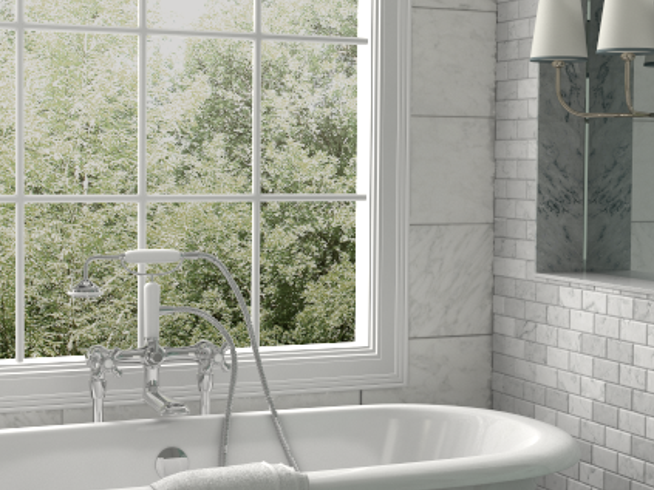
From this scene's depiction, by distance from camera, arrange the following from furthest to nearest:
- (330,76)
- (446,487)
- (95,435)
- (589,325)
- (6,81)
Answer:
(330,76)
(6,81)
(589,325)
(95,435)
(446,487)

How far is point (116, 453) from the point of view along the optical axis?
396 cm

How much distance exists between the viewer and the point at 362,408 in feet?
14.0

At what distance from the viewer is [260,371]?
418 centimetres

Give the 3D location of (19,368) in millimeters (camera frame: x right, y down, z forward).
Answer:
(-926, 372, 4127)

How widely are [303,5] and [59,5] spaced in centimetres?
178

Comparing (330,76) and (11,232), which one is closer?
(11,232)

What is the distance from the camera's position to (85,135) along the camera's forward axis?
9.31 m

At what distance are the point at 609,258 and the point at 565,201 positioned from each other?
24 cm

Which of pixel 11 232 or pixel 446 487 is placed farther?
pixel 11 232

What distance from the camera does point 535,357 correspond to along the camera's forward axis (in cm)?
452

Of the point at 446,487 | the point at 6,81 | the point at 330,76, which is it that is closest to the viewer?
the point at 446,487

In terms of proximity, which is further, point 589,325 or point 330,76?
point 330,76

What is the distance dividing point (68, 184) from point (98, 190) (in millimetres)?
207

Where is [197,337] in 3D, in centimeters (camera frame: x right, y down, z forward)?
(-92, 66, 972)

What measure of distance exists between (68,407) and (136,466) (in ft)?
1.14

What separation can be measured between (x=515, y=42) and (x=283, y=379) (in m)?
1.37

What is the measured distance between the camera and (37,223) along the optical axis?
30.2 feet

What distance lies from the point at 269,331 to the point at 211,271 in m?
0.63

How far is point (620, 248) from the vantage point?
172 inches

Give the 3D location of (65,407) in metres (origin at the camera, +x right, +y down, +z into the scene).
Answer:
(-0.80, 0.49, 4.19)

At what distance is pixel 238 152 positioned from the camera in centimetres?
975

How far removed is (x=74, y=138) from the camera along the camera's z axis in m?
9.28
